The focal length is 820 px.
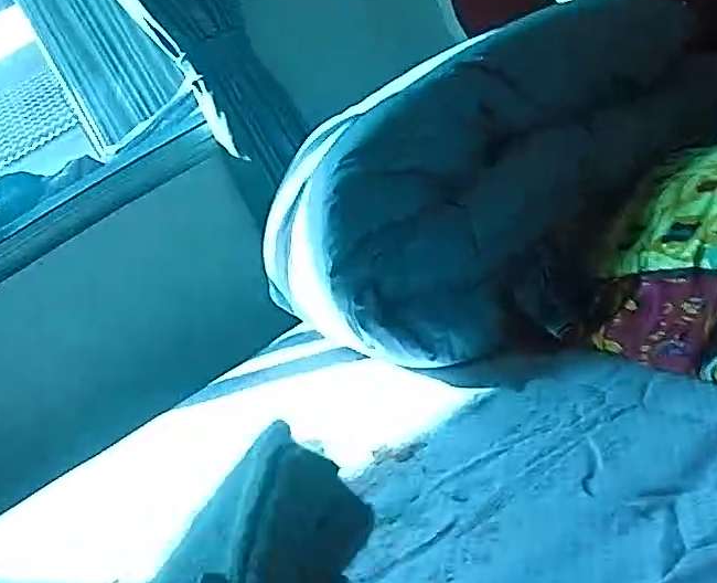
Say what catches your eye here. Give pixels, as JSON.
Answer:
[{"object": "pants", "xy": [285, 521]}]

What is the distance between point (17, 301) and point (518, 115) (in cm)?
132.2

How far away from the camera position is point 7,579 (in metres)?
0.870

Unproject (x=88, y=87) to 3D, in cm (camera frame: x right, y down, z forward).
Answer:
(-72.0, -57.1, 211.9)

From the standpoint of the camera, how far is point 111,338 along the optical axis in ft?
5.841

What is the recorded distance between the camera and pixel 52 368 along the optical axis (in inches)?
68.32

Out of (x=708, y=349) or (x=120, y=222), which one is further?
(x=120, y=222)

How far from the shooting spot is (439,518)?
0.531 metres

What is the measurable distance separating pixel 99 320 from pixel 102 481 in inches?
29.88

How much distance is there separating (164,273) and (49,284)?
10.44 inches

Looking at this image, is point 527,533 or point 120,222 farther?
point 120,222

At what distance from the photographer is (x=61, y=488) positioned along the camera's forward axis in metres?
1.174

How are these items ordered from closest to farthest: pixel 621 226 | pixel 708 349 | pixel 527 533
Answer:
pixel 527 533 → pixel 708 349 → pixel 621 226

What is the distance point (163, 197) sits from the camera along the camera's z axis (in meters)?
1.846

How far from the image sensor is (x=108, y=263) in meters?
1.798

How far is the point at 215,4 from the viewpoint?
1.767 m

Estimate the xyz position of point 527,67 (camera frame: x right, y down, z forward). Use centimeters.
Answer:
(17.2, -22.7, 80.0)

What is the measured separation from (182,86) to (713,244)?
6.089 ft
